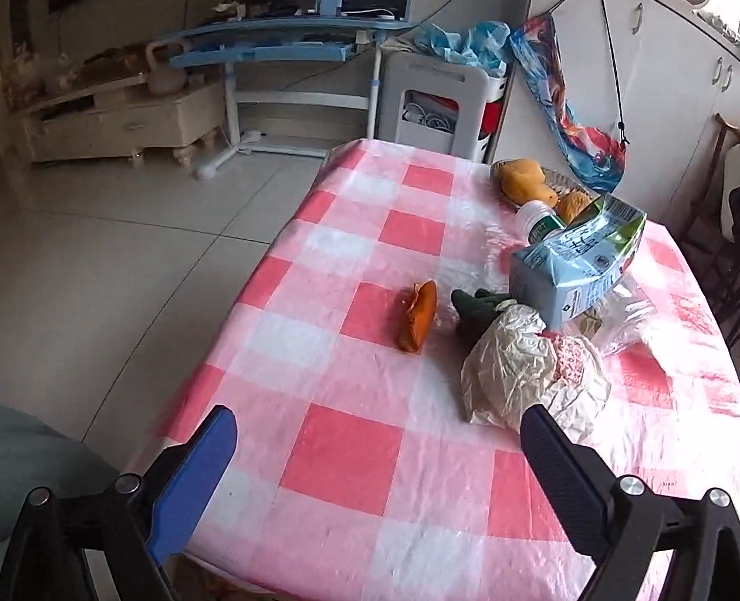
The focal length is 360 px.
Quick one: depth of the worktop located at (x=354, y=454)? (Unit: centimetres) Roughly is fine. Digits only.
18
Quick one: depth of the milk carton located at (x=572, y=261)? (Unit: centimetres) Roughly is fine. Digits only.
20
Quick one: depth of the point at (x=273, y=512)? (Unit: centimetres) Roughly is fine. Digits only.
15
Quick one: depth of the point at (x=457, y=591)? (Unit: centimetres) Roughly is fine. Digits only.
13
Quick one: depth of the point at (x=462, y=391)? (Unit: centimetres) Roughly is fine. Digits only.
21
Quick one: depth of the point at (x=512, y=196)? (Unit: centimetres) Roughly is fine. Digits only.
37
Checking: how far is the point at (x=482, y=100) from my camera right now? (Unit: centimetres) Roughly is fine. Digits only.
94
